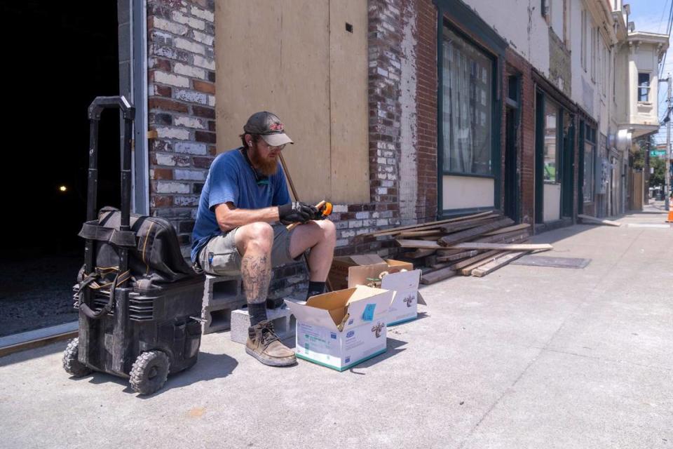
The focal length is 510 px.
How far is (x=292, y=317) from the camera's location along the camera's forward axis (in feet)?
11.9

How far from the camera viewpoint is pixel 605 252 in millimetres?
8039

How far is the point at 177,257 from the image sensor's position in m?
2.52

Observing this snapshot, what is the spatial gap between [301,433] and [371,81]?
4.31 metres

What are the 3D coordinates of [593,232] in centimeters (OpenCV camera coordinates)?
(611, 19, 1211)

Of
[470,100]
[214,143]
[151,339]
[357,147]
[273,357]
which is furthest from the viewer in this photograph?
[470,100]

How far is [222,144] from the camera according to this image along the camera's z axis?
3.88 meters

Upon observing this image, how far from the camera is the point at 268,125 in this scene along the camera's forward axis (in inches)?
127

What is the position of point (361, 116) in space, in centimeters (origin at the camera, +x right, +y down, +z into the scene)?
(27, -118, 557)

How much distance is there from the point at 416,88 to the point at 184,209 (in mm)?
3875

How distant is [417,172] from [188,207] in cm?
354

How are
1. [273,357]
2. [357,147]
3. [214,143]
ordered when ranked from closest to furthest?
[273,357], [214,143], [357,147]

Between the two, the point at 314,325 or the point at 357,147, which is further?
the point at 357,147

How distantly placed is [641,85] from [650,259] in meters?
25.1

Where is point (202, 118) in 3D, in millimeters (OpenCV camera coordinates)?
(-948, -749, 3615)

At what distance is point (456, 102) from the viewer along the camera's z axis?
26.0ft

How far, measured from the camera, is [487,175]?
29.7 ft

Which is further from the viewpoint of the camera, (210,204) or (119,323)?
(210,204)

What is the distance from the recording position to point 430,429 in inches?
86.0

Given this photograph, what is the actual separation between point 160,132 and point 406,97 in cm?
365

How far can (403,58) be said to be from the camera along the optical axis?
20.2 ft

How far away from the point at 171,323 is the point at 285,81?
2633mm

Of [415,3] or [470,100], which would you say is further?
[470,100]
